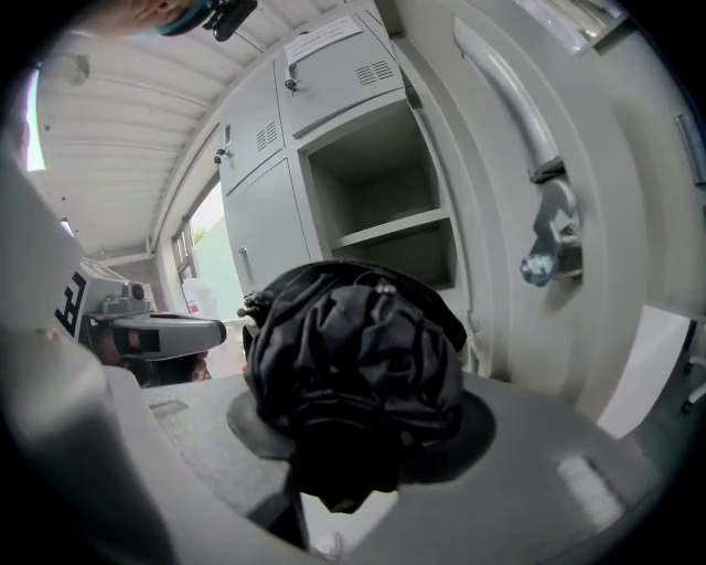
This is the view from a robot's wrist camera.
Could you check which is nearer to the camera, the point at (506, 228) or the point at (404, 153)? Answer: point at (506, 228)
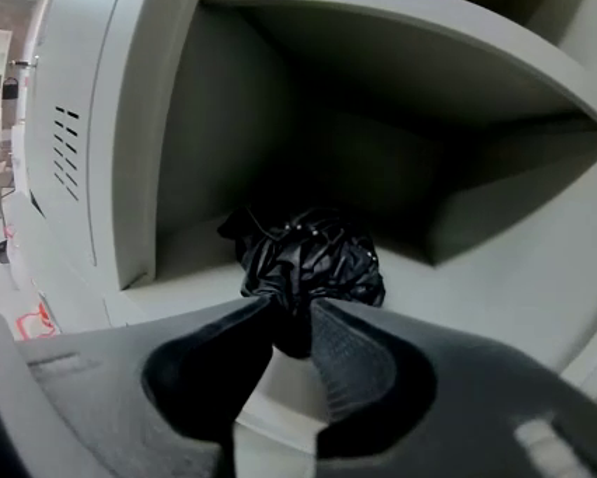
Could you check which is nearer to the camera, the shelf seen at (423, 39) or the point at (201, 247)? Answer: shelf seen at (423, 39)
